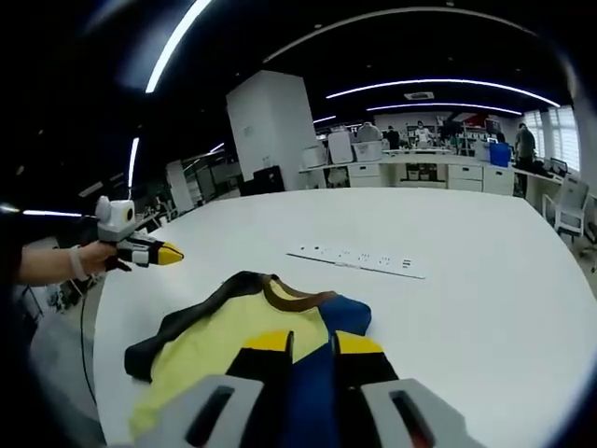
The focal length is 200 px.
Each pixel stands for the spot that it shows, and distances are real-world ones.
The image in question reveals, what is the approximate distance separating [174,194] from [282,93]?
459.0 centimetres

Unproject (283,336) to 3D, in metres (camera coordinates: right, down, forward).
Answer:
(-0.013, 0.050, 0.093)

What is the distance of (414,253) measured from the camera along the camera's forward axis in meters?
0.344

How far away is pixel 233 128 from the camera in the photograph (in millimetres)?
2792

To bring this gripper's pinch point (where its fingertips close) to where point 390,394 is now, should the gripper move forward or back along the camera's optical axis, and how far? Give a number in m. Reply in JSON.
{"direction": "back", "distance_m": 0.079}

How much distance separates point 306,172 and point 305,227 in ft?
7.268

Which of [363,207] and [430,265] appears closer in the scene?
[430,265]

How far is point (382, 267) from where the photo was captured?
33.0cm

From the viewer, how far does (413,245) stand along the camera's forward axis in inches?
14.61

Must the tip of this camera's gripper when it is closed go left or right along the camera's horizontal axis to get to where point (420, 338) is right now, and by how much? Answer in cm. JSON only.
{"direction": "right", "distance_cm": 12.1}

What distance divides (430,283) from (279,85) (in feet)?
10.919

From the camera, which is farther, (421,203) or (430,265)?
(421,203)

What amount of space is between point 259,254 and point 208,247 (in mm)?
257

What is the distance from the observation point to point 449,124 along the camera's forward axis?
12.251ft

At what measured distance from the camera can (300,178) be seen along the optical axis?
2879mm

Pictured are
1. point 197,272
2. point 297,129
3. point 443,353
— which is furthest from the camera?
point 297,129

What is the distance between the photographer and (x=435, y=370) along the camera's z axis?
140mm

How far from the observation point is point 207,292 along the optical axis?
36.9 cm

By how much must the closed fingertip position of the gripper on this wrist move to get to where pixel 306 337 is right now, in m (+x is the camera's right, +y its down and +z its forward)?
(-0.014, 0.067, 0.098)

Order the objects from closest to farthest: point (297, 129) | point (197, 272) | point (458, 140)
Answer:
1. point (197, 272)
2. point (297, 129)
3. point (458, 140)

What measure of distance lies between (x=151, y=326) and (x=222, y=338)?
20.6 centimetres

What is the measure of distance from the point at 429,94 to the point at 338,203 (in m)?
6.095

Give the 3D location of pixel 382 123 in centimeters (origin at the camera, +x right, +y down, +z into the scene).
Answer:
(237.3, -369.6, 517.3)

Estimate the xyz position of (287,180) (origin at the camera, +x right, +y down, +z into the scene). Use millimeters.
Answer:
(-297, -848, 2736)

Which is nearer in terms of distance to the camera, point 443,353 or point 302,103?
point 443,353

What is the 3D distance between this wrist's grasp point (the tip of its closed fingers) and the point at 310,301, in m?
0.149

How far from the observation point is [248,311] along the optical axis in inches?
11.47
